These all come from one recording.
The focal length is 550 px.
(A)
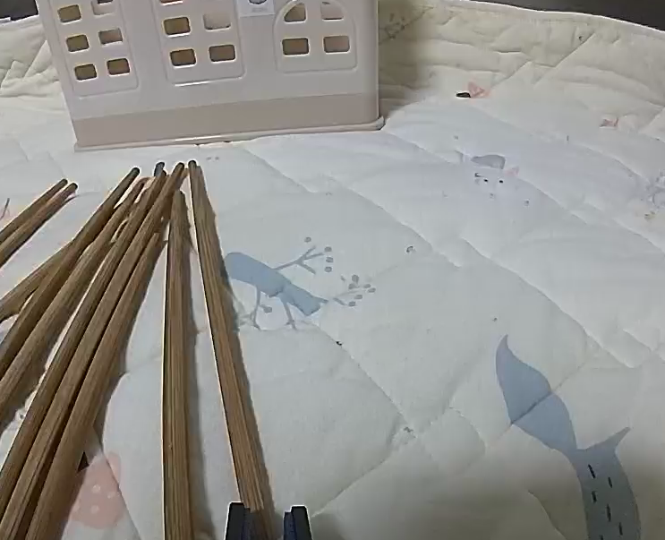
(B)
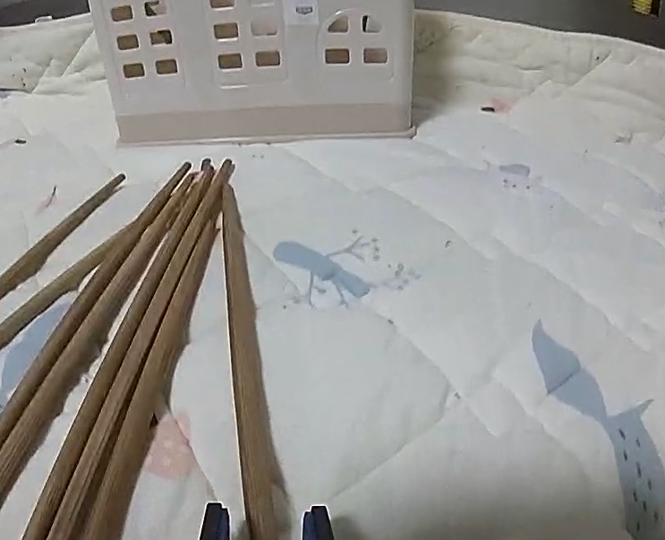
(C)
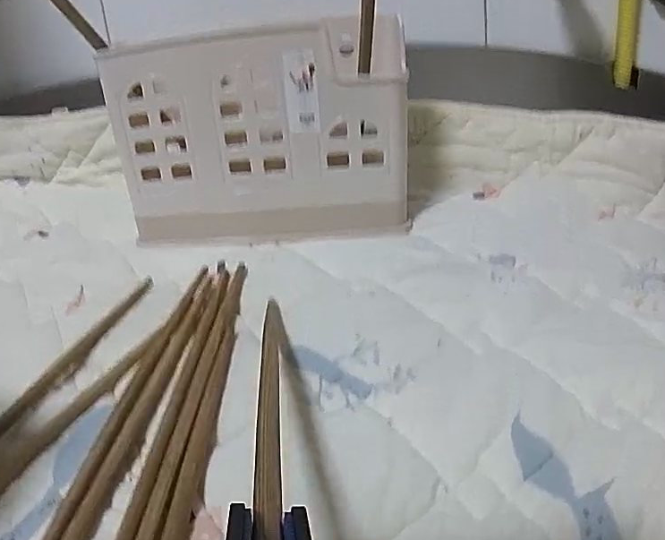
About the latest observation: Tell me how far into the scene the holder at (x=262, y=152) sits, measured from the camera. Roughly 34.2 cm from the viewpoint.
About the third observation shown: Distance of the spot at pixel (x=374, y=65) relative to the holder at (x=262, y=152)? Best guess: 9.4 cm.
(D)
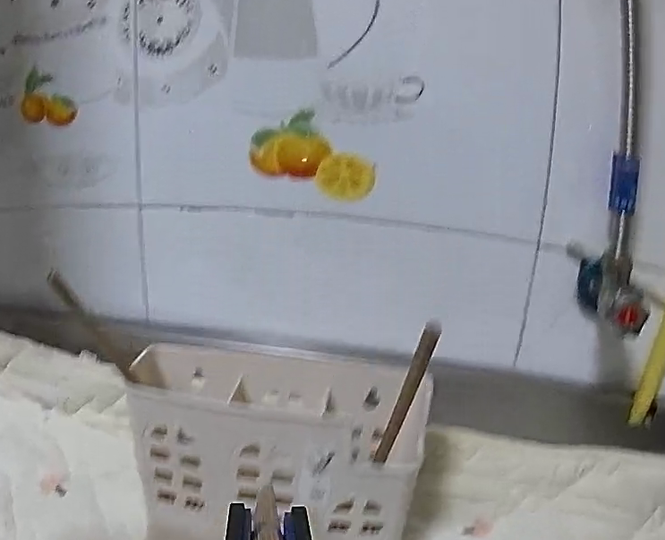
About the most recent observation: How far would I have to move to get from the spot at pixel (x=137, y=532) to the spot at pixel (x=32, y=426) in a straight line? Around 18.1 cm, point to point.
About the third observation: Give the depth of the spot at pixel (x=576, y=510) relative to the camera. Roughly 17.2 cm.
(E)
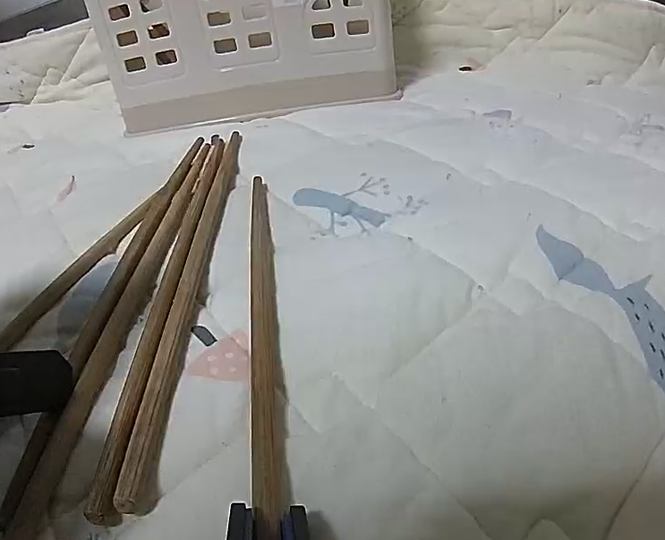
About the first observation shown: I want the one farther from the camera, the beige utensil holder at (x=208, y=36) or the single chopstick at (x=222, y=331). The beige utensil holder sits farther back.
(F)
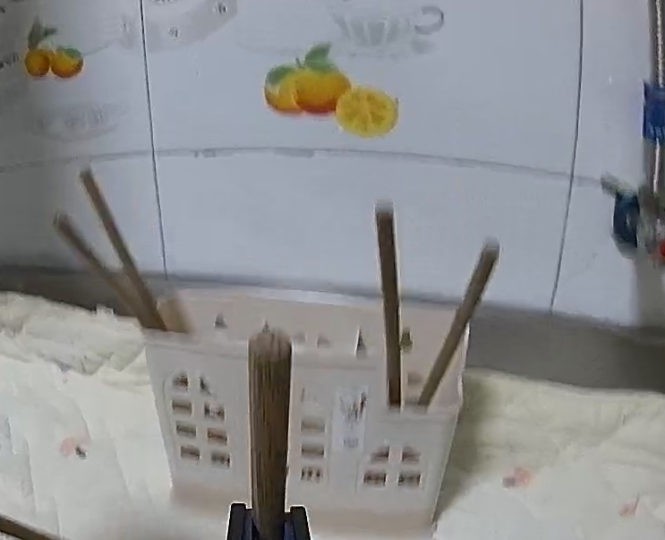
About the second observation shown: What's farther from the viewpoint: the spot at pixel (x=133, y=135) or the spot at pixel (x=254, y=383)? The spot at pixel (x=133, y=135) is the more distant one.
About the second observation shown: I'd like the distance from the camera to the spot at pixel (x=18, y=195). It's about 29.8 cm away.
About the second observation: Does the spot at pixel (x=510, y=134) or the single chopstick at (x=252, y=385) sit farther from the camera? The spot at pixel (x=510, y=134), I'd say.
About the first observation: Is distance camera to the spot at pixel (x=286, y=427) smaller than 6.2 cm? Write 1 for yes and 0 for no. 0
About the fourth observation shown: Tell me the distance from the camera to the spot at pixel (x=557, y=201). 40.3 cm from the camera.
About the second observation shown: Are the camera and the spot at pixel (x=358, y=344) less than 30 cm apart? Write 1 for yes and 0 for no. 1
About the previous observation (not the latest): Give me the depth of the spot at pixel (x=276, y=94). Maybe 35.0 cm.
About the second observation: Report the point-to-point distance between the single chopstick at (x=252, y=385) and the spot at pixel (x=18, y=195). About 22.9 cm, straight-line.
